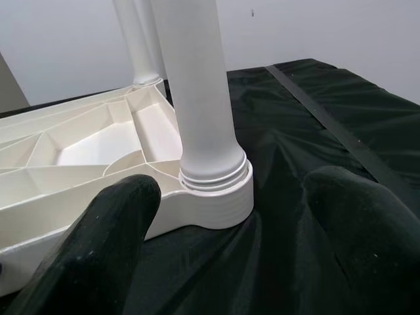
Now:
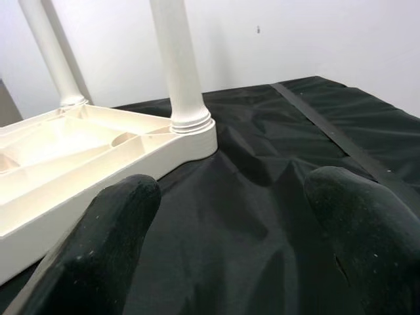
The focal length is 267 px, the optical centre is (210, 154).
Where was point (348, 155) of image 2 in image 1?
[325, 128]
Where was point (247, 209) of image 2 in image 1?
hidden
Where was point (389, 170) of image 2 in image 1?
[359, 141]
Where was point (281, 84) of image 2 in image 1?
[275, 66]
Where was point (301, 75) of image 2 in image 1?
[295, 57]
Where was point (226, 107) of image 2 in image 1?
hidden
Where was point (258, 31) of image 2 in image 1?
[252, 15]
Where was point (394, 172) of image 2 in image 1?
[363, 142]
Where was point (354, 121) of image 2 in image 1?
[337, 98]
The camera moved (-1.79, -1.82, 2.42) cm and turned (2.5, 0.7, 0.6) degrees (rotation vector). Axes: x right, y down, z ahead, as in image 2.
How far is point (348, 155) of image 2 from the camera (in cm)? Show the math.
Same point in image 1: (325, 128)
Lens distortion: small
With the camera's turn undone = (325, 128) rotated by (-2.5, -0.7, -0.6) degrees = (321, 139)
Parallax in x = 321 - 348 = -27 px
Pixels from centre = 321 - 210 = 111 px
Depth = (focal length · move right - pixels from centre · move ahead) / parallax = (267 · (-1.79) - 111 · 2.42) / (-27) = (-477.93 - 268.62) / (-27) = -746.55 / (-27) = 27.6 cm
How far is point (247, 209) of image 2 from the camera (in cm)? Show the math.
Same point in image 1: hidden, so can't triangulate
Depth by eye ≈ 22.3 cm
